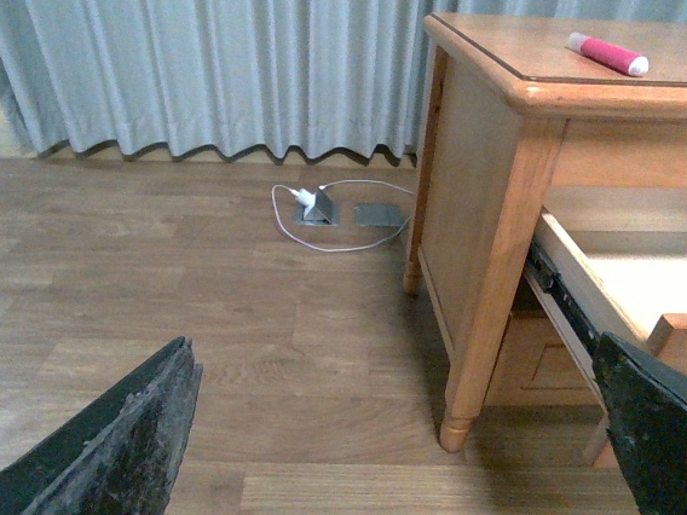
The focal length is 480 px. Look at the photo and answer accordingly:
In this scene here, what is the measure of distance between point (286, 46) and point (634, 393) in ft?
4.545

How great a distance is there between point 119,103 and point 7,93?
31.5 cm

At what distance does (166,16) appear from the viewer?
125.5 centimetres

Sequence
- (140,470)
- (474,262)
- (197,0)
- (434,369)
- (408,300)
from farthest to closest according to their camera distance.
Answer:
(197,0) → (408,300) → (434,369) → (474,262) → (140,470)

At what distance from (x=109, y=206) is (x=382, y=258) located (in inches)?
28.49

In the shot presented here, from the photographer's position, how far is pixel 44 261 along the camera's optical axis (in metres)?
1.034

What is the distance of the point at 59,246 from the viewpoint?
1.083m

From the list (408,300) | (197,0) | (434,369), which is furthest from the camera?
(197,0)

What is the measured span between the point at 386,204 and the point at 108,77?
84.1 cm

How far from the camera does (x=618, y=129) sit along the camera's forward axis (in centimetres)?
40.3

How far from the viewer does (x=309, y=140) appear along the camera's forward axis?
147.0 cm

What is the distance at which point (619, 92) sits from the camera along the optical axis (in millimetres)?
378

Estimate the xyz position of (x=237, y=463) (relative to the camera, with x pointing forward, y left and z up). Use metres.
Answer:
(0.659, 0.145, -0.284)

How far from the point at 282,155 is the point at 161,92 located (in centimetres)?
38.4

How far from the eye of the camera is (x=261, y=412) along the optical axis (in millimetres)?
734

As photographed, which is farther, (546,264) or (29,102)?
(29,102)

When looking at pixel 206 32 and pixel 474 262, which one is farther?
pixel 206 32

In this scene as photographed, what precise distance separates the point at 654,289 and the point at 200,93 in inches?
49.13

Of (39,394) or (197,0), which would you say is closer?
(39,394)

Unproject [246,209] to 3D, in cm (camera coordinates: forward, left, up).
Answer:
(126.7, 25.5, 12.5)

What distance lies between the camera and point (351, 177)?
1.472 metres

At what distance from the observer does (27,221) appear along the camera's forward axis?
3.820 ft

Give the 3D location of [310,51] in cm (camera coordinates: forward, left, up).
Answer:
(131.0, 9.0, 56.0)
